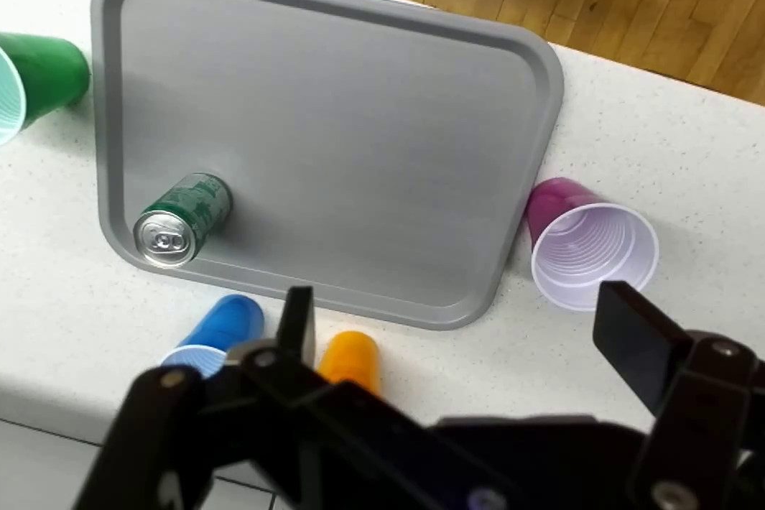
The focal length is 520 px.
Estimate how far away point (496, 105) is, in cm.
46.8
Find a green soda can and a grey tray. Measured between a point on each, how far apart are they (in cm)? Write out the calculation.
Green soda can: pixel (189, 215), depth: about 43.9 cm
Grey tray: pixel (331, 151), depth: about 50.1 cm
Offset in the image plane: about 13.3 cm
Depth offset = 50.1 - 43.9 = 6.2 cm
Straight-line distance = sqrt(offset in the image plane^2 + depth offset^2) = sqrt(13.3^2 + 6.2^2) = 14.7 cm
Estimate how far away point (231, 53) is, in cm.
47.2
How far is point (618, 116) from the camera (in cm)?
46.4
